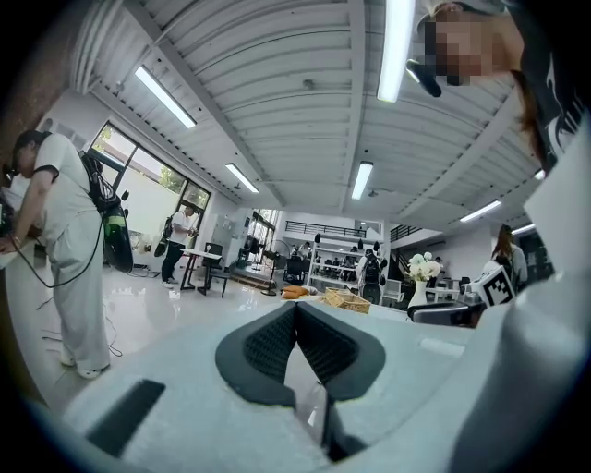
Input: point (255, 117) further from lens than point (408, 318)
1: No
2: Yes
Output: 2
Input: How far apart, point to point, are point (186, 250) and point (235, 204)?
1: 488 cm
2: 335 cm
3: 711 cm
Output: 2
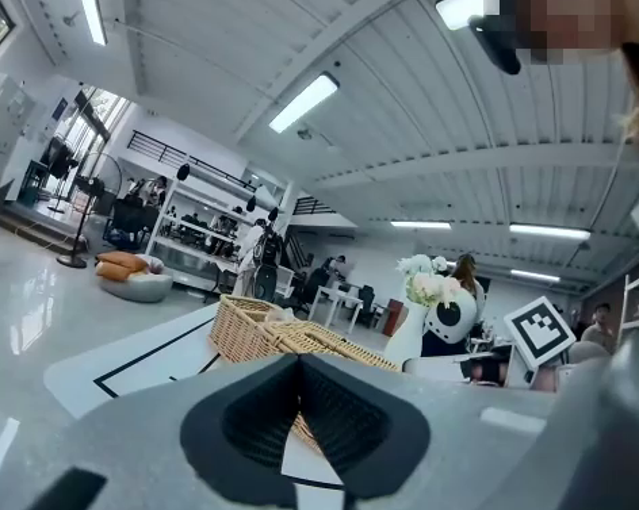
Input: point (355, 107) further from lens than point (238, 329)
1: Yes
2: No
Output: 1
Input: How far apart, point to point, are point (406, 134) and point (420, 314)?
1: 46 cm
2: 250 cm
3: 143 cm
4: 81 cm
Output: 2
